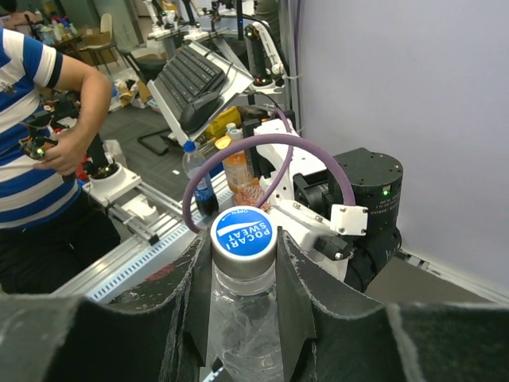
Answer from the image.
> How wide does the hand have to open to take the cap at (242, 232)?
2.6 cm
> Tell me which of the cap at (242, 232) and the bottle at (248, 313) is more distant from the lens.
the bottle
